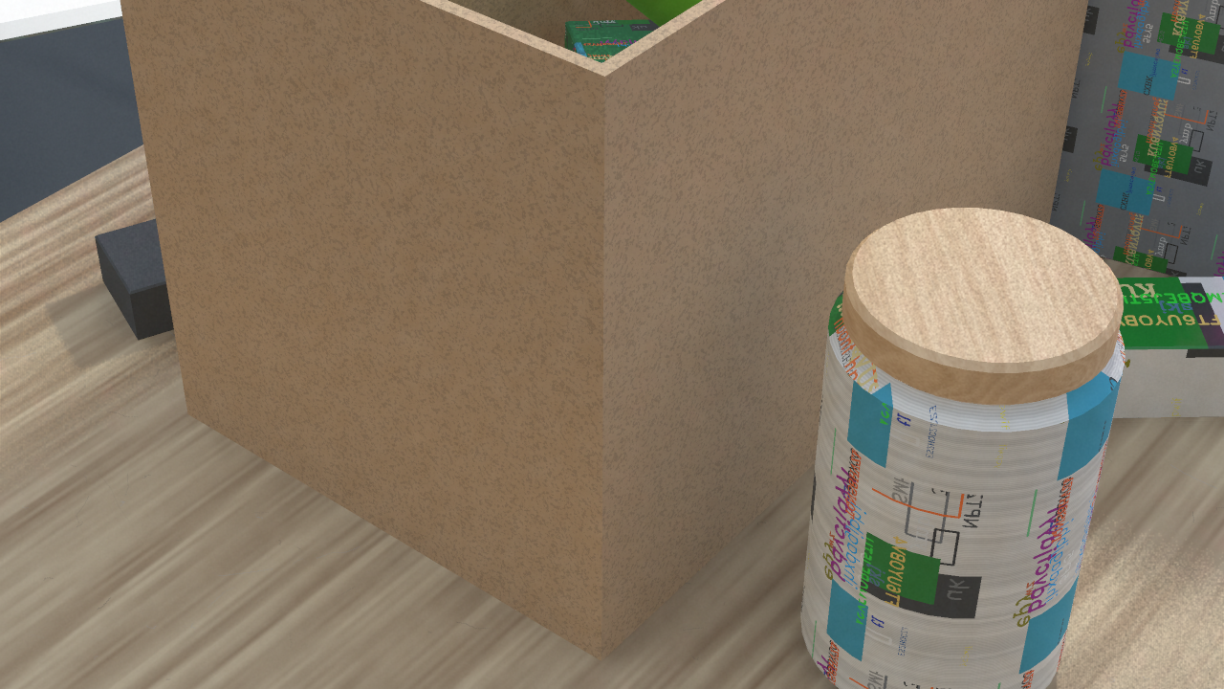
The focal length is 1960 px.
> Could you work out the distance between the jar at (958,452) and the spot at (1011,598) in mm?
Around 62 mm, point to point.
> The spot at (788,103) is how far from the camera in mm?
594 mm or so.
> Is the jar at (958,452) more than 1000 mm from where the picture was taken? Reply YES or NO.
NO
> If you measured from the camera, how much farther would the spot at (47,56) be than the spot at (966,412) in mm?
About 2191 mm further away.
